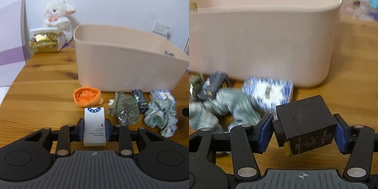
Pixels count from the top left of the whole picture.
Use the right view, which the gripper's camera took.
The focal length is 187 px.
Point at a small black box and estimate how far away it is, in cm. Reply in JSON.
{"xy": [305, 126], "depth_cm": 11.7}
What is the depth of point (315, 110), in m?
0.128
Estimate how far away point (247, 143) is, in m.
0.079
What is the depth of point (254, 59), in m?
0.218
